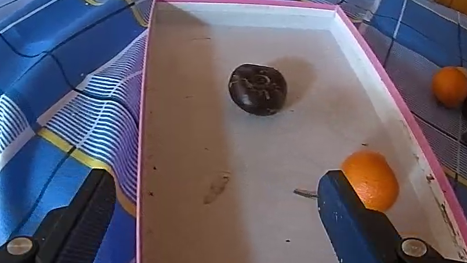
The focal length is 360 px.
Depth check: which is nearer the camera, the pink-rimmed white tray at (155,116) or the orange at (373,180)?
The orange
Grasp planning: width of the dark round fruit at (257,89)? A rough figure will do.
Around 43 mm
